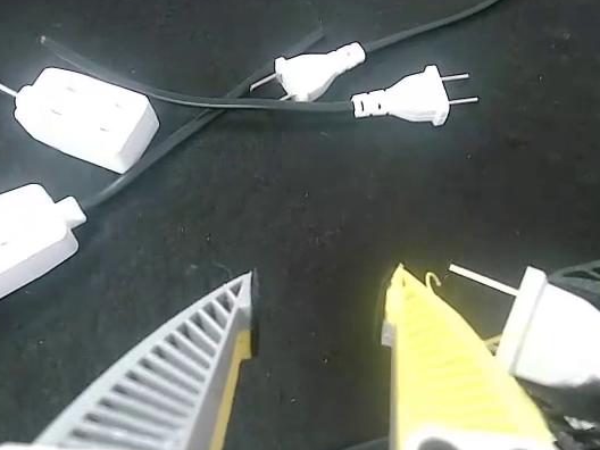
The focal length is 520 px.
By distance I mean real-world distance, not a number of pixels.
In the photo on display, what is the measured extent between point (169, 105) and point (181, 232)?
0.197ft

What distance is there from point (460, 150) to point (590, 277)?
4.66 inches

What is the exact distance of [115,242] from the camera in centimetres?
20.2

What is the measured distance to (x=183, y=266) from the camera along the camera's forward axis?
198mm

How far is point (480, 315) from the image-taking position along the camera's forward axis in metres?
0.190

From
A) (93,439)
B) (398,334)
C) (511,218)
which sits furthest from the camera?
(511,218)

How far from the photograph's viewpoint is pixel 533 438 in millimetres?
75

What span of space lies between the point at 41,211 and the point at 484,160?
0.174 metres

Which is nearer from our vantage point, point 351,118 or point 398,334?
point 398,334

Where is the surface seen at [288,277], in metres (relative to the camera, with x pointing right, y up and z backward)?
(-0.005, -0.020, -0.196)

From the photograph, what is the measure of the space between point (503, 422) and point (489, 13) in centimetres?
22.1

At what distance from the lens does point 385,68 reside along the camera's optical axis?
0.766ft

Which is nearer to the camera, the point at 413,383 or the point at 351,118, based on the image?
the point at 413,383

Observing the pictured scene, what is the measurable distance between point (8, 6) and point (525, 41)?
24.7 cm

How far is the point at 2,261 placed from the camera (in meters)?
0.178

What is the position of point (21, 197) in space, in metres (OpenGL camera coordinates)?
(-0.101, 0.010, -0.190)

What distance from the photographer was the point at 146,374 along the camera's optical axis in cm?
9.1

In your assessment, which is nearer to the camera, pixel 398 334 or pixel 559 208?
pixel 398 334

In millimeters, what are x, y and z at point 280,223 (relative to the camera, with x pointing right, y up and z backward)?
(-8, 1, -204)

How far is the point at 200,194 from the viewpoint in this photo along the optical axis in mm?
210

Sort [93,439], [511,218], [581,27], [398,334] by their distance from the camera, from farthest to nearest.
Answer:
[581,27], [511,218], [398,334], [93,439]

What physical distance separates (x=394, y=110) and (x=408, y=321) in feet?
0.438

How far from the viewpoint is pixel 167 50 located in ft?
0.782
